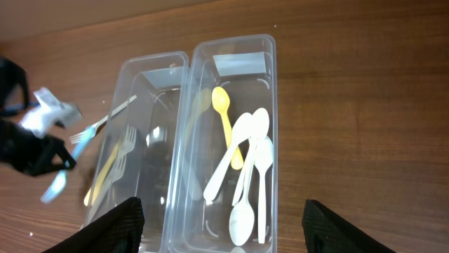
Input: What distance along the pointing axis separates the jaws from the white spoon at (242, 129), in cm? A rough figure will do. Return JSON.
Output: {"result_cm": 27}
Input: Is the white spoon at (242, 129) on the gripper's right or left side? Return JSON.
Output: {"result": "right"}
